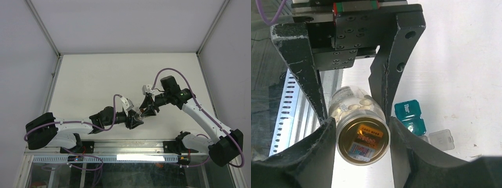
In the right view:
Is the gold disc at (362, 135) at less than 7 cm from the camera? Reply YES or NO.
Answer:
NO.
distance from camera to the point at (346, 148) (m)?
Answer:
0.13 m.
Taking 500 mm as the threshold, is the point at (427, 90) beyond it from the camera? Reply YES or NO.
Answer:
NO.
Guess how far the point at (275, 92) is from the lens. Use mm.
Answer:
388 mm.
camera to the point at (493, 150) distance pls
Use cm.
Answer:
30 cm.
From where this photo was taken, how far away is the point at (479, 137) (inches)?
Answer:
12 in.
